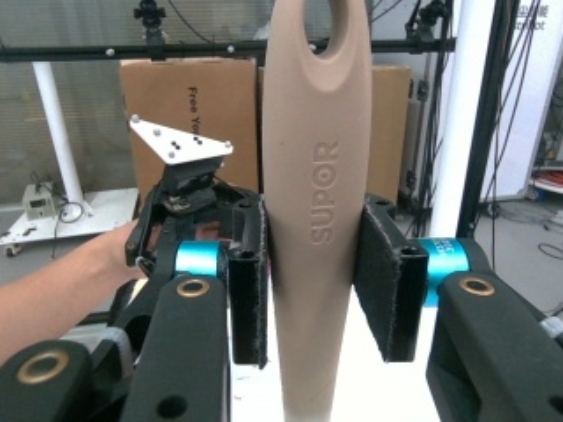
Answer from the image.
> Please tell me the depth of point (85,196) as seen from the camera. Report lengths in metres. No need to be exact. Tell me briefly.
The camera is 2.5m from point (85,196).
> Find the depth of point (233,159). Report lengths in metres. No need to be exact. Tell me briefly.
Approximately 2.0m.
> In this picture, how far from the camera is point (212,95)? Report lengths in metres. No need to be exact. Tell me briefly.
Point (212,95) sits about 1.8m away.
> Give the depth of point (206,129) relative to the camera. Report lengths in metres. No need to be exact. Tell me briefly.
About 1.9m.
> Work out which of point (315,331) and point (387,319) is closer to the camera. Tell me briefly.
Point (387,319), it seems.
